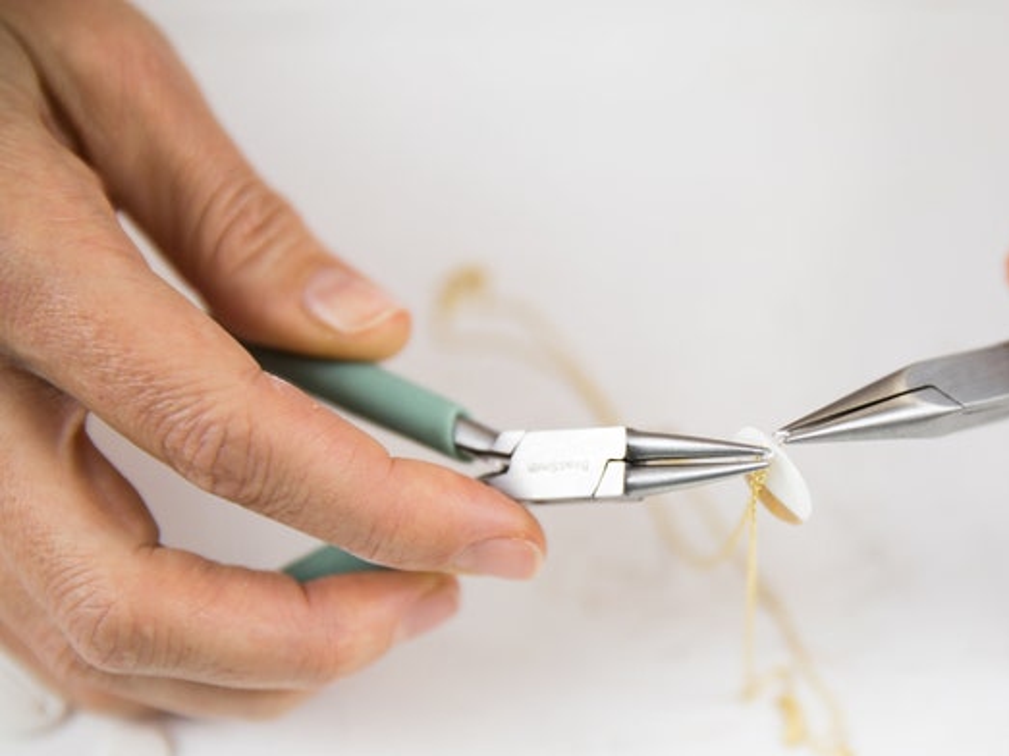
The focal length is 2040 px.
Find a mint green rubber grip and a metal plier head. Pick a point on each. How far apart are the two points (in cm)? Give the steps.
Mint green rubber grip: pixel (373, 396), depth ≈ 36.7 cm
Metal plier head: pixel (600, 461), depth ≈ 34.2 cm
Difference across the image ≈ 4.5 cm
Depth difference = 36.7 − 34.2 = 2.5 cm
Straight-line distance = √(difference across the image² + depth difference²) = √(4.5² + 2.5²) = 5.1 cm
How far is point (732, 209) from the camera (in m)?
0.470
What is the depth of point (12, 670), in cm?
39.0
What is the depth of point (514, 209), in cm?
47.0
